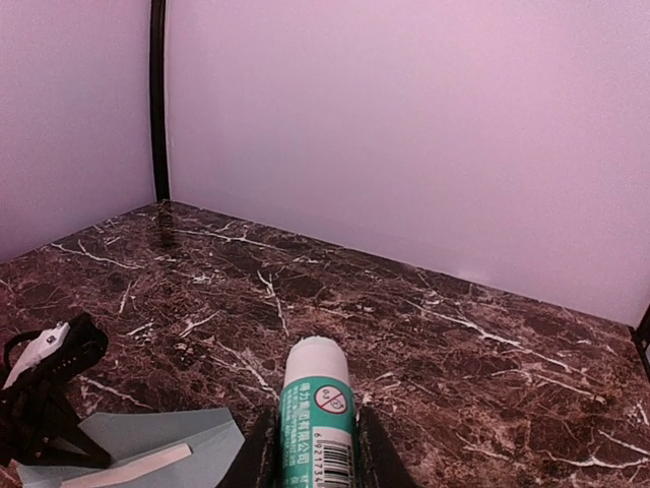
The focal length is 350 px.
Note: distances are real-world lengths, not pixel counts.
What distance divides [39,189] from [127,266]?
331 mm

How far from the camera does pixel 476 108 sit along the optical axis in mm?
497

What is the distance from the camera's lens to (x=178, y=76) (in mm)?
779

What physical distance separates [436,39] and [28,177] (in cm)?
84.8

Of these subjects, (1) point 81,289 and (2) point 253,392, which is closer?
(2) point 253,392

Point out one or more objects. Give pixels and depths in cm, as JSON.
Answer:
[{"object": "green-and-white glue stick", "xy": [316, 403], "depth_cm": 8.7}]

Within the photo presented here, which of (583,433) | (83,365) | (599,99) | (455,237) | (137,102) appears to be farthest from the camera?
(137,102)

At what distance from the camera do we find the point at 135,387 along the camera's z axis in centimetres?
31.8

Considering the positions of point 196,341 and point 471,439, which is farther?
point 196,341

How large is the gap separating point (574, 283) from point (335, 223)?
0.479 metres

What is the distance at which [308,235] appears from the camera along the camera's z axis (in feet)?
2.442

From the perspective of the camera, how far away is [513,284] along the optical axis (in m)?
0.560

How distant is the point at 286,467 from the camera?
0.239ft

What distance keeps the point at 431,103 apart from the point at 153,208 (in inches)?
27.20

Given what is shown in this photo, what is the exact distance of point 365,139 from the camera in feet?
2.008

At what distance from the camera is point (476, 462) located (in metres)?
0.256

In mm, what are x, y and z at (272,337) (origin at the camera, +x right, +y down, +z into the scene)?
(-53, 114, 420)

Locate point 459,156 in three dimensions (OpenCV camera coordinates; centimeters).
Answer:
(24.2, -14.9, 54.1)
